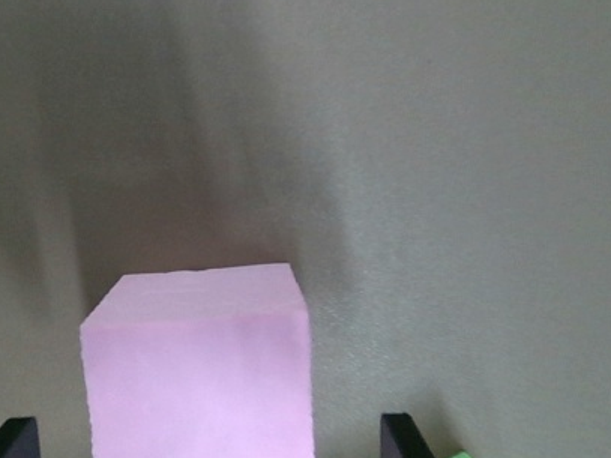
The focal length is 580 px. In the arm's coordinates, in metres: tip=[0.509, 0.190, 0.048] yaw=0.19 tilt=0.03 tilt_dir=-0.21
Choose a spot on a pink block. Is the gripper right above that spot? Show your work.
Pink block: at (194, 355)
Spot straight below the gripper: (211, 422)
Gap right in the picture: about -0.005 m
Gap up in the picture: about 0.023 m
Picture right, in the arm's axes = (cos(yaw), sin(yaw)) = (cos(0.19), sin(0.19)) = (0.982, 0.189)
Picture up, in the arm's axes = (-sin(yaw), cos(yaw)) = (-0.189, 0.982)
Move = gap right * picture right + gap up * picture up = -0.005 * (0.982, 0.189) + 0.023 * (-0.189, 0.982) = (-0.009, 0.022) m
Target = tip + move = (0.509, 0.190) + (-0.009, 0.022) = (0.500, 0.212) m
Distance to move = sqrt((-0.009)^2 + 0.022^2) = 0.024 m
Lined up (within 0.02 m)? 0.024 >= 0.02, so no
